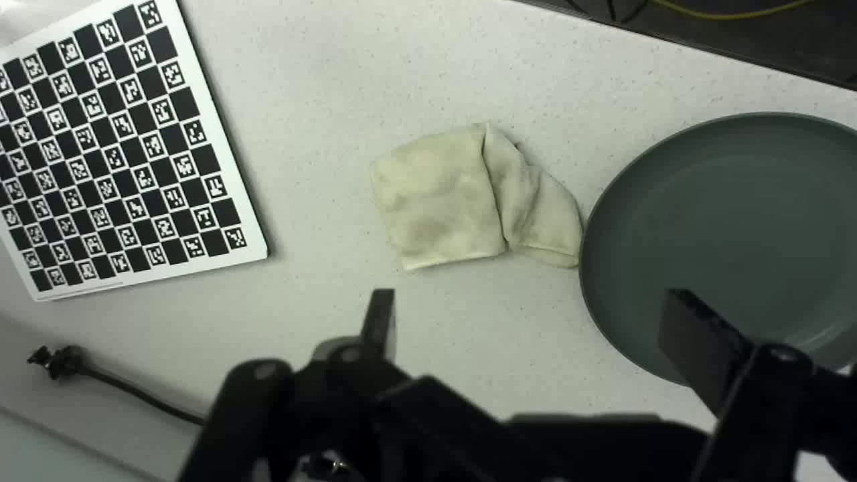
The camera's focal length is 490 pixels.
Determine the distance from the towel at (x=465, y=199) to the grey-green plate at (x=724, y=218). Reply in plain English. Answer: Roughly 0.225 m in a straight line.
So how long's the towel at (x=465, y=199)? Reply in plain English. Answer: Estimated 0.186 m.
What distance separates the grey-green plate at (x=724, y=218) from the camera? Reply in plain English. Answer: The camera is 0.425 m from the grey-green plate at (x=724, y=218).
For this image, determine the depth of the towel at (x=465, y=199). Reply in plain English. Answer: 0.454 m from the camera.
